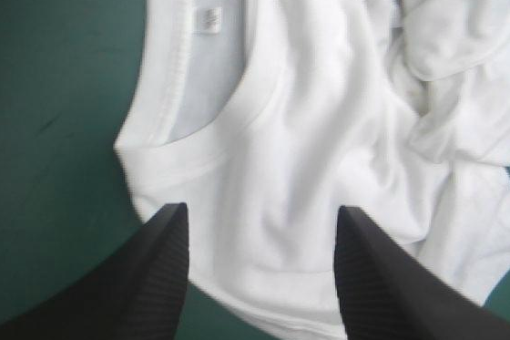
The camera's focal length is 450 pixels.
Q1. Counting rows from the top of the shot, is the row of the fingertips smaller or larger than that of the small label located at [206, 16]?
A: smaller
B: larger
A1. B

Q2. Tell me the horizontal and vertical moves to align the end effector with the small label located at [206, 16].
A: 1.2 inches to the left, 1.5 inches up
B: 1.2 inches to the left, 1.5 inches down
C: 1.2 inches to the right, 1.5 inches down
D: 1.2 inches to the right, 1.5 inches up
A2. A

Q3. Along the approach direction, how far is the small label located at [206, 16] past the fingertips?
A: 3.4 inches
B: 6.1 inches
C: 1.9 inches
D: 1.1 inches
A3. B

